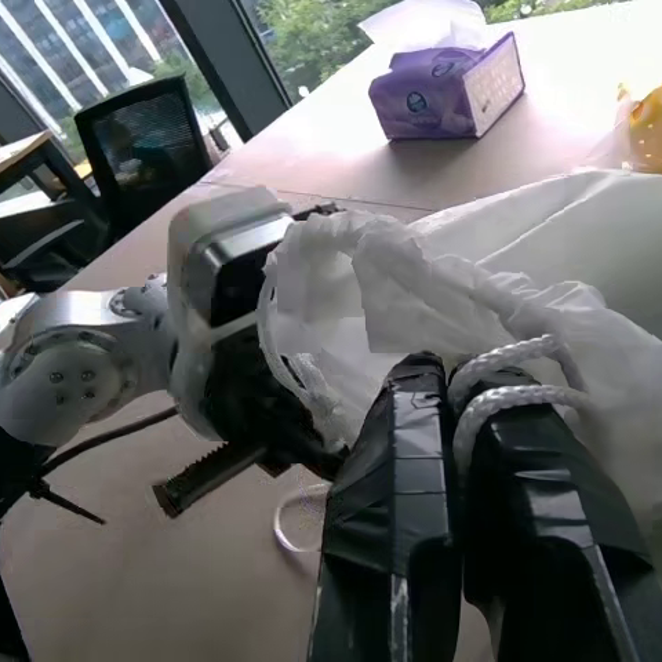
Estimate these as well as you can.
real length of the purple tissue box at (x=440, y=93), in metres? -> It's about 0.139m long.
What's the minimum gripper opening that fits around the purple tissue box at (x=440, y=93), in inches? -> 3.3in
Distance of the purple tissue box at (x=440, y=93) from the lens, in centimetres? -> 47.3cm or so.
